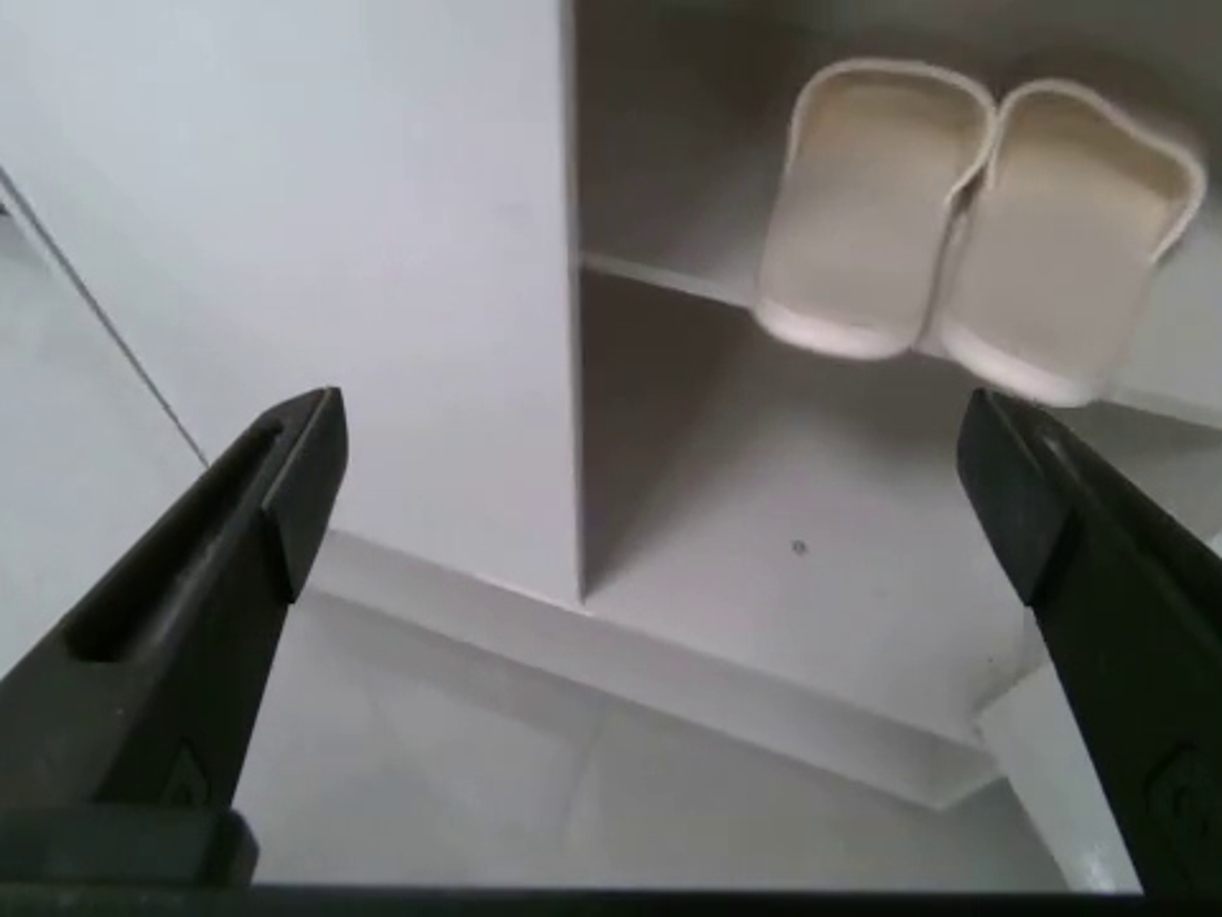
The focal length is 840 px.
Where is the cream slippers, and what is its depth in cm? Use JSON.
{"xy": [976, 230], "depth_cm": 36.3}
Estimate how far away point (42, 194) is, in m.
0.36
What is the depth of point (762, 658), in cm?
50.9
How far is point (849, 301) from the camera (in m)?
0.34
